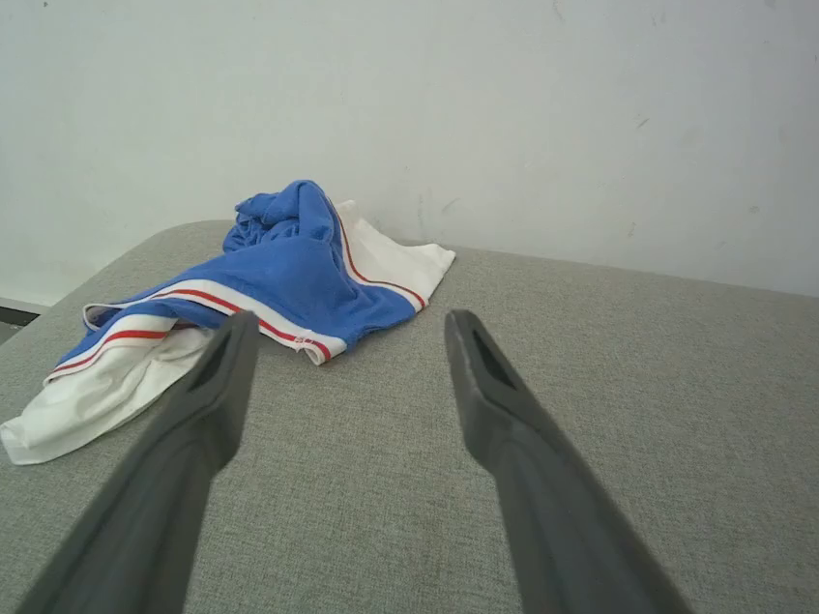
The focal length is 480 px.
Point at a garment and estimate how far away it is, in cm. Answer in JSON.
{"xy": [330, 283], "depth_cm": 34.0}
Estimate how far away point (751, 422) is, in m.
0.281
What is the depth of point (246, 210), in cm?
41.5
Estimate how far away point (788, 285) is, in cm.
58.4
